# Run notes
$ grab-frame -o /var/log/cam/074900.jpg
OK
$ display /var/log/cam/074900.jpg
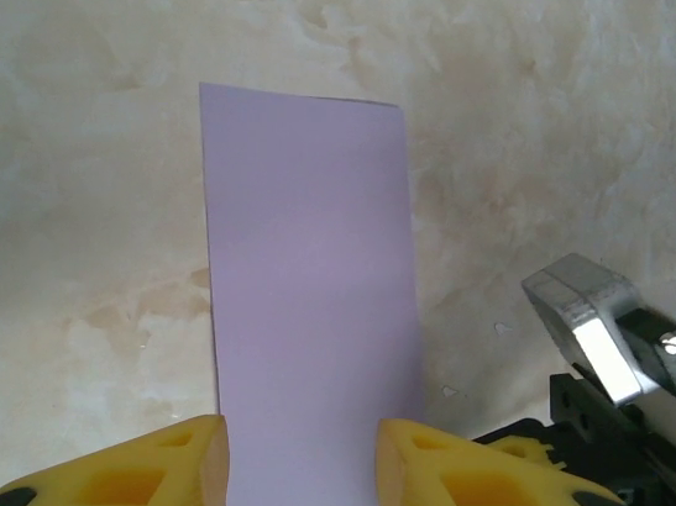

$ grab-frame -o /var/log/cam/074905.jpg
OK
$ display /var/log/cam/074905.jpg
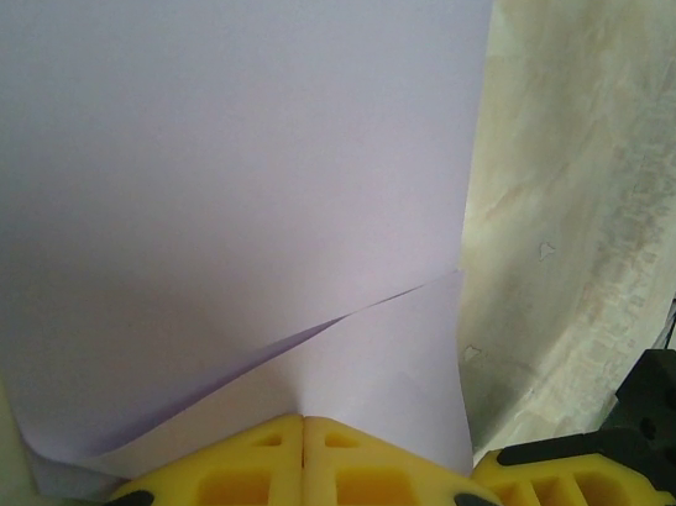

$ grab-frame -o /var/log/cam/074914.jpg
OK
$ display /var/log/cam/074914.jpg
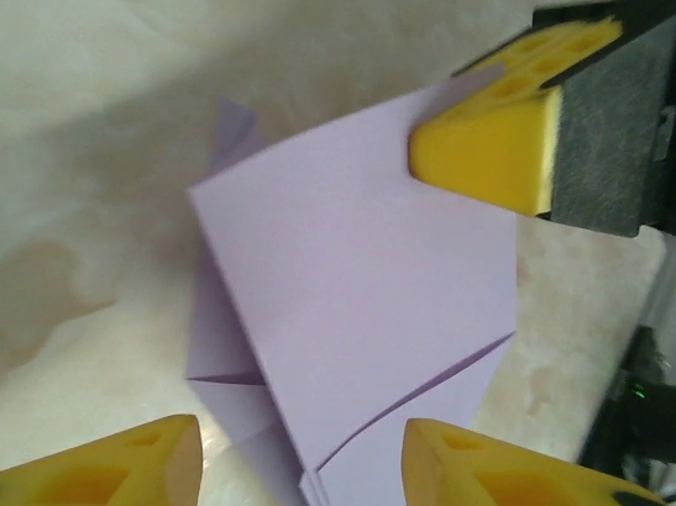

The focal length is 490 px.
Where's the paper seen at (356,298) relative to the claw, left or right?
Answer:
right
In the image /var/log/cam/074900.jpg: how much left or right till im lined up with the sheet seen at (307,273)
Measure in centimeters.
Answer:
right by 0.2
